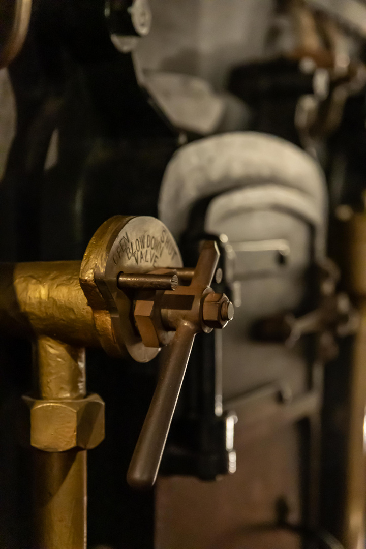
sensor-to-large hexagonal nut seen at (66,423) distance ... 63 cm
the metal rod seen at (160,410) distance to camera ... 54 cm
the surface at (126,3) vs the engraved metal dial plate seen at (125,258) farther ... the surface at (126,3)
camera depth of the surface at (66,46) ... 73 cm
